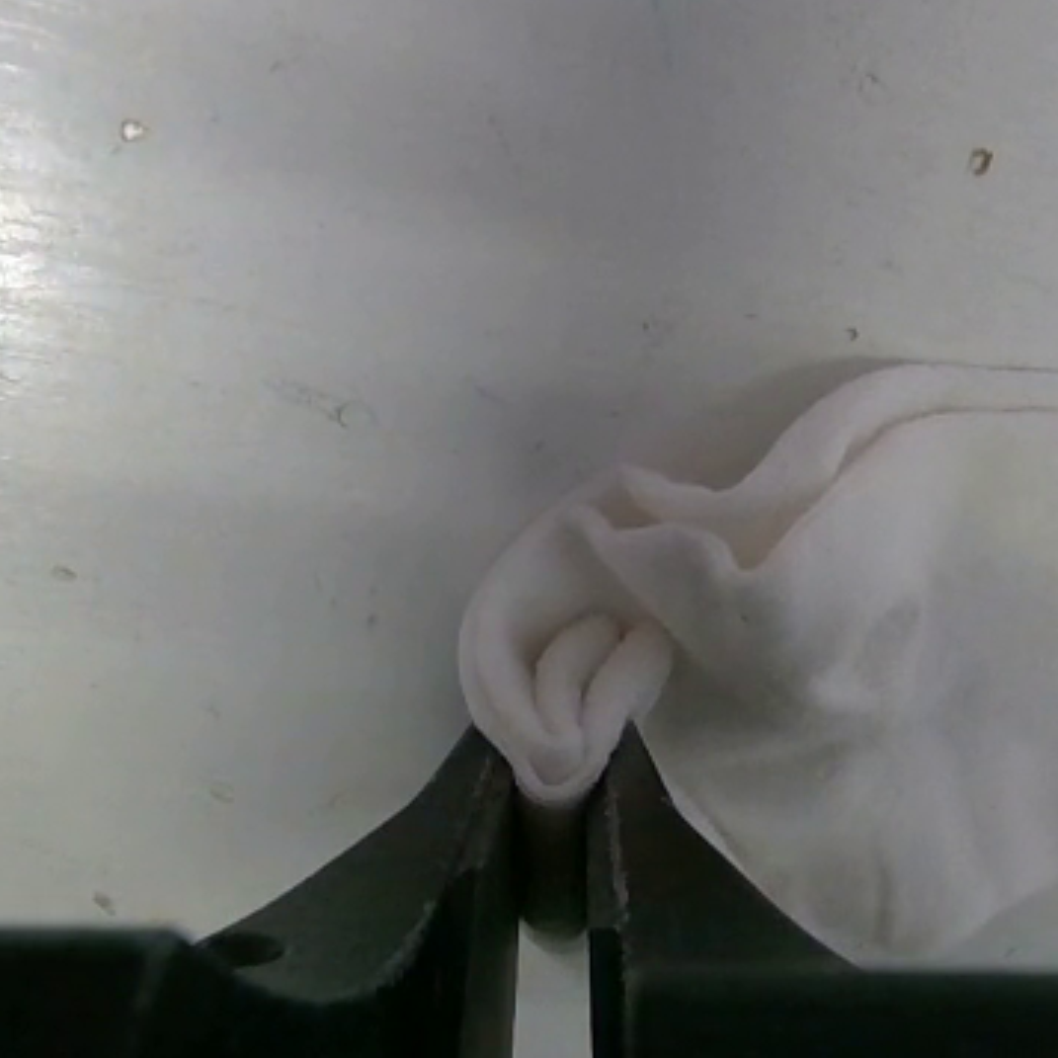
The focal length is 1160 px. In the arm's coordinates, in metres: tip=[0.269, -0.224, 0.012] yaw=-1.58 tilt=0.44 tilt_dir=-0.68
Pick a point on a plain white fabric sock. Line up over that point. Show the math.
Plain white fabric sock: pixel (1006, 632)
Going straight down, the gripper lands at: (551, 711)
Offset right in the picture: about 0.067 m
Offset up in the picture: about 0.004 m
Picture right, in the arm's axes = (cos(yaw), sin(yaw)) = (cos(-1.58), sin(-1.58)) = (-0.009, -1.000)
Picture up, in the arm's axes = (-sin(yaw), cos(yaw)) = (1.000, -0.009)
Move = offset right * picture right + offset up * picture up = 0.067 * (-0.009, -1.000) + 0.004 * (1.000, -0.009) = (0.003, -0.067) m
Target = tip + move = (0.269, -0.224) + (0.003, -0.067) = (0.272, -0.291) m
Distance to move = sqrt(0.003^2 + (-0.067)^2) = 0.067 m
Lined up already (within 0.02 m)? 0.067 >= 0.02, so no
